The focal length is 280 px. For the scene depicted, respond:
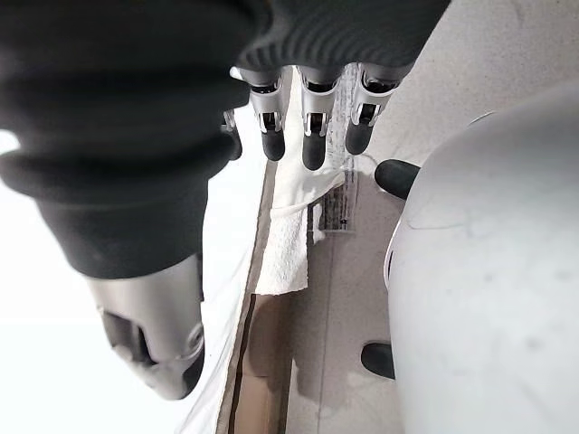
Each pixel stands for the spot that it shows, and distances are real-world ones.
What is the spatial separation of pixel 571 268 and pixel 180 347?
0.11 meters

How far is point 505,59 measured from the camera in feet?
1.89

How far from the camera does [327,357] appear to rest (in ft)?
2.26

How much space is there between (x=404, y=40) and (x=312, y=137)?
9.7cm

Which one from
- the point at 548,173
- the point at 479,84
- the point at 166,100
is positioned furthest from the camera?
the point at 479,84

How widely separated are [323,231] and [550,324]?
1.979 ft

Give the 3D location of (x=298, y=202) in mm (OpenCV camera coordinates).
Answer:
(40, -48, 492)

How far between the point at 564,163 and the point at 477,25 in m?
0.69

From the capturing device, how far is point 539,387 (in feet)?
0.24

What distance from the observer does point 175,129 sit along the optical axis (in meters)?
0.06

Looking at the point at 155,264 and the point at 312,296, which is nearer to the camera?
the point at 155,264

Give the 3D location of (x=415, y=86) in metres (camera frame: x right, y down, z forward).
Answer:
(0.299, -0.310, 0.615)

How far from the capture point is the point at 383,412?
66.1 cm

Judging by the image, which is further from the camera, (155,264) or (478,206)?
(478,206)

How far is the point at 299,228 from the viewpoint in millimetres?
511

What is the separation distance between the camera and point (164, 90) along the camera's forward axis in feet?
0.17

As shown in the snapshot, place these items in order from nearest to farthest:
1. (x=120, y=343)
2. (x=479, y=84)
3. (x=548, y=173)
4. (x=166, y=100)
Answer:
(x=166, y=100)
(x=120, y=343)
(x=548, y=173)
(x=479, y=84)

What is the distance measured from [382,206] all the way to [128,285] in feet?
2.10

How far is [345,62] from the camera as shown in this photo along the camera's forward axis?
0.08 meters

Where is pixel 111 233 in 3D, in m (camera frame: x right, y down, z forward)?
(-0.034, 0.001, 0.059)

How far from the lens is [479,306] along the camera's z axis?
92 millimetres

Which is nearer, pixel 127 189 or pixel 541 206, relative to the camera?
pixel 127 189

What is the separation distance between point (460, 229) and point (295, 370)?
27.40 inches
